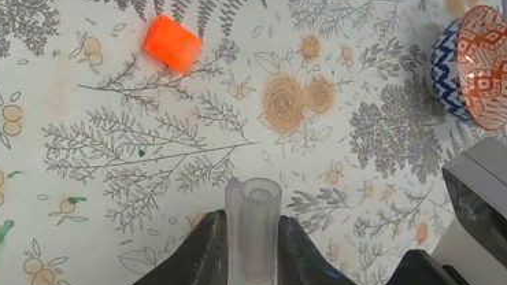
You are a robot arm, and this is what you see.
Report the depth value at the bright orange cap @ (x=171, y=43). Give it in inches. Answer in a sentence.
The bright orange cap @ (x=171, y=43) lies at roughly 13.0 inches from the camera.
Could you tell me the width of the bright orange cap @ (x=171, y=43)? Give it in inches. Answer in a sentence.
From the image, the width of the bright orange cap @ (x=171, y=43) is estimated at 1.3 inches.
